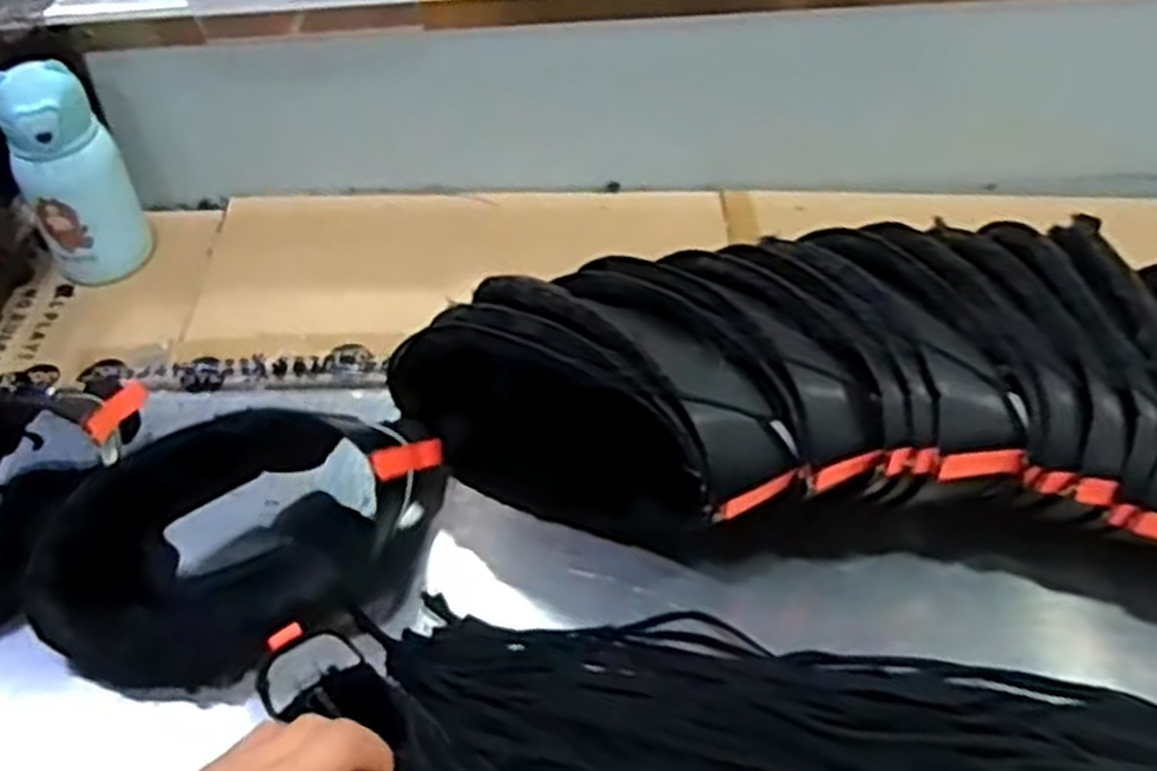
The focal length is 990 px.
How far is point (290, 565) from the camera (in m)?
0.528
